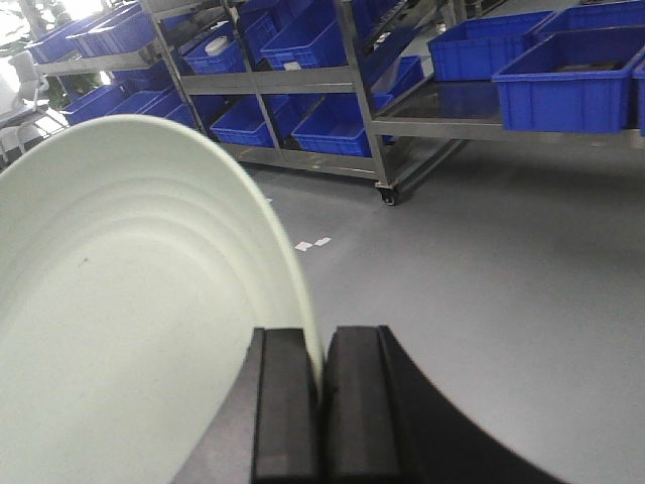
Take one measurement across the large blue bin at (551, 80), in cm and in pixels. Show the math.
Real size ≈ 34.1 cm
Opposite edges: (494, 80), (631, 80)
Size in the image = 631 - 494 = 137 px
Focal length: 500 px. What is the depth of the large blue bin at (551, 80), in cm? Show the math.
Distance = focal length * real size / size in the image = 500 * 34.1 / 137 = 124.5 cm
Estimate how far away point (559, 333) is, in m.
1.311
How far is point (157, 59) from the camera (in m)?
2.986
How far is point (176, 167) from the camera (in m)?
0.185
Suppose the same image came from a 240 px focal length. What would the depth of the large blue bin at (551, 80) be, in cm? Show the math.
Distance = focal length * real size / size in the image = 240 * 34.1 / 137 = 59.7 cm
